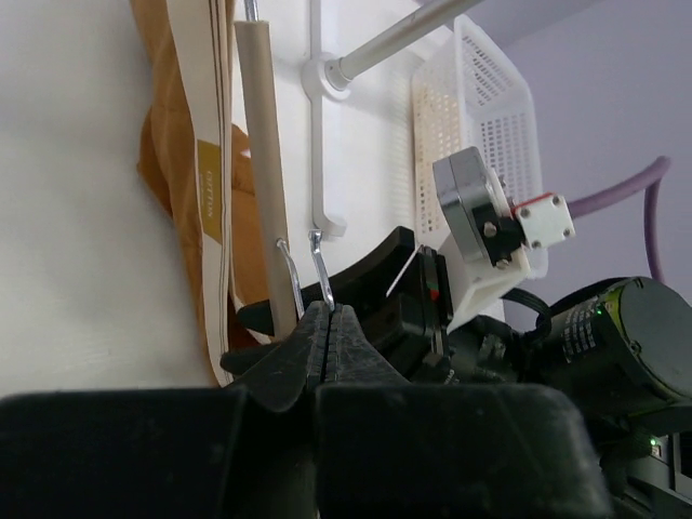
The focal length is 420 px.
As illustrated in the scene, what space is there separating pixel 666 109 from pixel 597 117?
97 mm

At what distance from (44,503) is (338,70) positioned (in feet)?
1.618

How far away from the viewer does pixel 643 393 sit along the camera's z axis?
18.5 cm

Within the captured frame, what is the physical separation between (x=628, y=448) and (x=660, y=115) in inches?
25.51

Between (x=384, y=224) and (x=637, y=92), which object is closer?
(x=384, y=224)

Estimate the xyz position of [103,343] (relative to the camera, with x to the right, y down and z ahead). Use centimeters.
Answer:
(-17.7, 5.6, 30.2)

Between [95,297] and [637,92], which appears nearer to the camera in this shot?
[95,297]

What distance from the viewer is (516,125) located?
739 mm

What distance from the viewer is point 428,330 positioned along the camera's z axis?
0.192 meters

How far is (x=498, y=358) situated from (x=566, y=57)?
29.61 inches

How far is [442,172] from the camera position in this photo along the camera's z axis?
0.646 ft

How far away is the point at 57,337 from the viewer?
0.928 feet

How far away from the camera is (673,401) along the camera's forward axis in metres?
0.186

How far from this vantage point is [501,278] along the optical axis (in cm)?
19.1

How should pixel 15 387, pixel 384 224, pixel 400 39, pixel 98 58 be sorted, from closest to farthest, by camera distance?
pixel 15 387
pixel 98 58
pixel 400 39
pixel 384 224

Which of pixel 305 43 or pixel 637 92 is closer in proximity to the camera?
pixel 305 43

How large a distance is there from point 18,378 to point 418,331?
0.837ft

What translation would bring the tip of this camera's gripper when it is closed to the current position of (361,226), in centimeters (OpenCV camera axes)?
(2.1, -6.4, 37.4)

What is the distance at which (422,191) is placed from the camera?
60.0 centimetres

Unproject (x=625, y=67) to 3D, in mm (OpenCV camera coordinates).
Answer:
(461, -330, 698)

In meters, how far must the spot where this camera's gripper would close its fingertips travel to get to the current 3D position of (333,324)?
0.031

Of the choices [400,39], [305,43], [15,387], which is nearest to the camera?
[15,387]

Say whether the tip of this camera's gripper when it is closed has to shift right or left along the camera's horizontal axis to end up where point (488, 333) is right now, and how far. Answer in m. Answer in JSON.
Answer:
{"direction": "right", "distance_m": 0.084}

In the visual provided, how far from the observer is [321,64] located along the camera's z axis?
0.469 metres

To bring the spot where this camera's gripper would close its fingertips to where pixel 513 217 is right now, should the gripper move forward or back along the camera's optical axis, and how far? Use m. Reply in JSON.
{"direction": "forward", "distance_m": 0.031}

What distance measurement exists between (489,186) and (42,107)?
1.005 feet

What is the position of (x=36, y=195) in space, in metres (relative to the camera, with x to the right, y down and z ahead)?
(-0.212, -0.048, 0.284)
